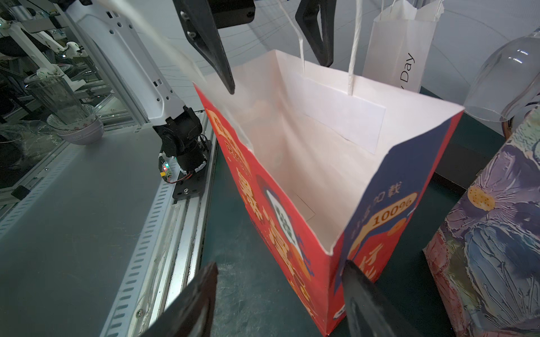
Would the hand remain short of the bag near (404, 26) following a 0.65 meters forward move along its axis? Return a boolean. False
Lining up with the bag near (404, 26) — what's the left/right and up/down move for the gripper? I'd say 0.196 meters right and 0.136 meters up.
